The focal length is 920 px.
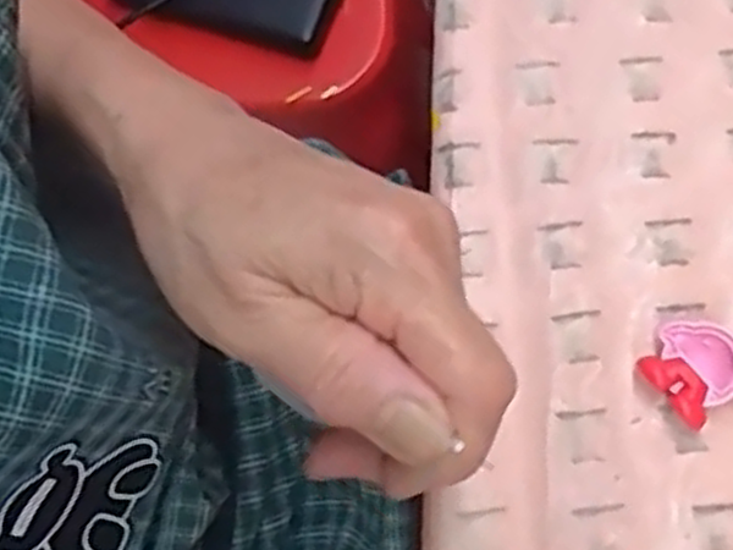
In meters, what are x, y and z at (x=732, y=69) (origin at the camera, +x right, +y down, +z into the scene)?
(0.149, -0.084, 0.362)

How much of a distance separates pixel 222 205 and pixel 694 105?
0.696ft

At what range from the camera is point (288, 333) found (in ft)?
0.74

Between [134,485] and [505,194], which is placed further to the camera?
[505,194]

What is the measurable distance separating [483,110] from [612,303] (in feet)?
0.31

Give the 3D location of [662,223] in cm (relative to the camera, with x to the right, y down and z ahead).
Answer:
(11.5, -2.0, 34.4)

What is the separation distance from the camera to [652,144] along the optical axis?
354 millimetres

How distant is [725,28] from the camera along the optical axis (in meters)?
0.37

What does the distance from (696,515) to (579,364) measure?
0.07 m

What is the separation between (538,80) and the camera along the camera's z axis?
0.37 m

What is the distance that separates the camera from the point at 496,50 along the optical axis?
1.230 ft

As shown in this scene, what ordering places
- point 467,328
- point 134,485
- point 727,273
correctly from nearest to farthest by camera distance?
point 467,328 < point 134,485 < point 727,273

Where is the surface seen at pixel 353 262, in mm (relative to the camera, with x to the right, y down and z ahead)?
(-2, -3, 224)

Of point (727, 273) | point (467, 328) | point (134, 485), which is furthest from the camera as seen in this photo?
point (727, 273)

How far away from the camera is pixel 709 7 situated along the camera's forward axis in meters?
0.37

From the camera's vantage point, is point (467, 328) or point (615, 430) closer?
point (467, 328)

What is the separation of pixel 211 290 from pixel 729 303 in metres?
0.20

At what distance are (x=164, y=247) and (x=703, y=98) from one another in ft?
0.75

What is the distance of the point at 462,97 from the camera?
36.9 cm

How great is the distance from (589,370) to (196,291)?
157 mm

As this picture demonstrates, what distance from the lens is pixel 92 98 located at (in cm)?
27.5

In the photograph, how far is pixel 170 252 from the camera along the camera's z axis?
243 mm
